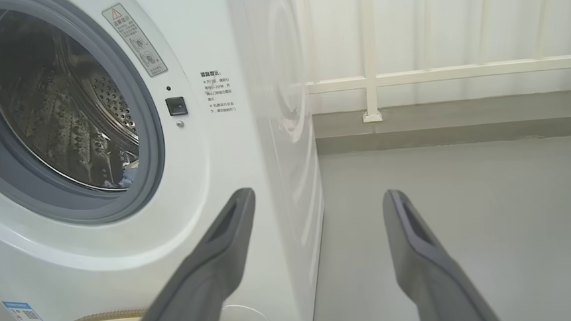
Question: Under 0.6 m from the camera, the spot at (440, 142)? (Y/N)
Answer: N

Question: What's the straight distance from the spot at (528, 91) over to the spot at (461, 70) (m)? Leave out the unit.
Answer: 0.323

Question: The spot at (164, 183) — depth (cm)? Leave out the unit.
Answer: 44.0

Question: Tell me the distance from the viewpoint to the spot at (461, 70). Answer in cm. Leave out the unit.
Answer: 101.1

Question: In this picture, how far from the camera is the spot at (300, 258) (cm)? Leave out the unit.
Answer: 52.5

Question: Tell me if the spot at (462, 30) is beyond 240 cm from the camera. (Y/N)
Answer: N

